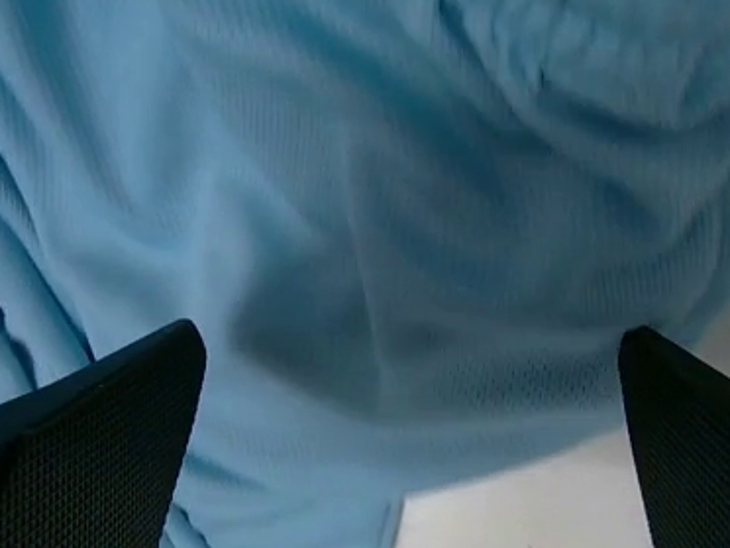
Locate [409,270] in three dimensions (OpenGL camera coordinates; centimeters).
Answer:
(0.8, 0.1, -14.3)

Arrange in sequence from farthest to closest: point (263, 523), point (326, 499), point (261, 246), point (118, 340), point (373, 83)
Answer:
point (263, 523), point (326, 499), point (118, 340), point (261, 246), point (373, 83)

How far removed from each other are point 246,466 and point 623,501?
96 millimetres

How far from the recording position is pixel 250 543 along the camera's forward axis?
272 millimetres

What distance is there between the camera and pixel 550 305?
0.14 metres

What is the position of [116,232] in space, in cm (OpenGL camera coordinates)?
(-5.8, 1.0, -18.8)

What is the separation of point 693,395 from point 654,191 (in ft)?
0.12

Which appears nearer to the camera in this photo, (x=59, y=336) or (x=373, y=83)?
(x=373, y=83)

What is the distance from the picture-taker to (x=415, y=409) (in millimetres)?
162

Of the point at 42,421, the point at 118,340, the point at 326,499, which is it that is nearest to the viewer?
the point at 42,421

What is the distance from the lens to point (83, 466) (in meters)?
0.10

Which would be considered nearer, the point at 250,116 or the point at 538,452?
the point at 250,116

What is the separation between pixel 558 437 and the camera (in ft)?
0.54

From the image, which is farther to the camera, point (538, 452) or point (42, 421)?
point (538, 452)

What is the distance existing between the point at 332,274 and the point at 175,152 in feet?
0.14

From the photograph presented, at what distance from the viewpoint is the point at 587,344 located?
145 millimetres

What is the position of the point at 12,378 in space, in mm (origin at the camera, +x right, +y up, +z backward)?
(-111, -33, -256)

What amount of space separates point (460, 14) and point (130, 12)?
0.07 m

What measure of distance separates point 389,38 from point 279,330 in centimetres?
7.3

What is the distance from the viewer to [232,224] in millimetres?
161

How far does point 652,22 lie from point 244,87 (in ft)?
0.22

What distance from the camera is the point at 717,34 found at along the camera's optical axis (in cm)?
10.4

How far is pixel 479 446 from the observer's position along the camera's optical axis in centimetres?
16.9
